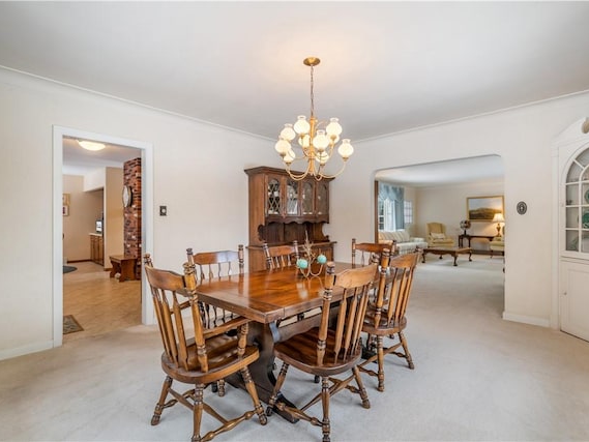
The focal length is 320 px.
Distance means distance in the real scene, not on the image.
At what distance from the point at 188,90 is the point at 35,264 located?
2.13 meters

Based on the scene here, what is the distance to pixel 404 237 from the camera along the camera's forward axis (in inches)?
401

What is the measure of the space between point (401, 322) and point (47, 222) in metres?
3.22

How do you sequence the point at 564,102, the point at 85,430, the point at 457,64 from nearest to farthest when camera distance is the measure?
the point at 85,430, the point at 457,64, the point at 564,102

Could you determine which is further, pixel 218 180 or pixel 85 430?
pixel 218 180

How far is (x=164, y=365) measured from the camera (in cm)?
168

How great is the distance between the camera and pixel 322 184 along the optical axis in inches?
209

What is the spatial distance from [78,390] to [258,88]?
284cm

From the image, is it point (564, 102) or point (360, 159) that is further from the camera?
point (360, 159)

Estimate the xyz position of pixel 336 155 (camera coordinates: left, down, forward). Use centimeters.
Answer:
(-71, -109, 528)

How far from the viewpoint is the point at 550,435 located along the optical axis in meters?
1.73

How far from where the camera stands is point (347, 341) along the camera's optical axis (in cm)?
174

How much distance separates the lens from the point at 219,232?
4.29 m

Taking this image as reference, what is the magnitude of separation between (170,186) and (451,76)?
10.3ft

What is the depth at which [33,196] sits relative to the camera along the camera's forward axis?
284cm

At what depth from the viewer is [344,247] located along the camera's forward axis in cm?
530

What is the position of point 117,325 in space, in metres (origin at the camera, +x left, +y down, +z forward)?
(1.99, 1.17, 3.53)

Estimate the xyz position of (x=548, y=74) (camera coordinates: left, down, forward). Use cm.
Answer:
(-222, -129, 277)

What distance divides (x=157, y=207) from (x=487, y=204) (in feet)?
35.1

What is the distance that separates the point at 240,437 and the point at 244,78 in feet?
8.80

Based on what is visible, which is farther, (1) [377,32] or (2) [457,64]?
(2) [457,64]

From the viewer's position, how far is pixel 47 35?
217 cm

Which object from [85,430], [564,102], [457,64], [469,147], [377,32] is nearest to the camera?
[85,430]
